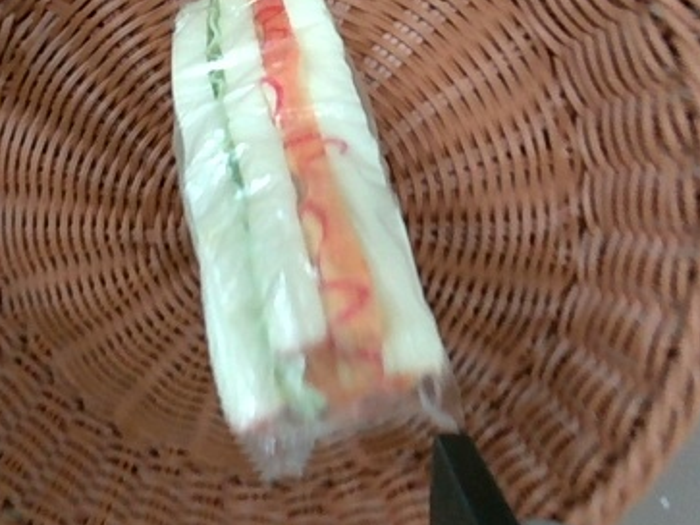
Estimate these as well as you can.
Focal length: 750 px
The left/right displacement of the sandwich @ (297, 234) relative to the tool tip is 18 mm to the right.
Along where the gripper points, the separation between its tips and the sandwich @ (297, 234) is 11 mm.
